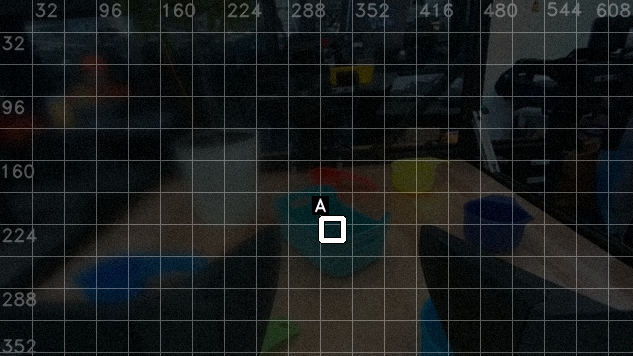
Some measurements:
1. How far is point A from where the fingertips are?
0.384 meters.
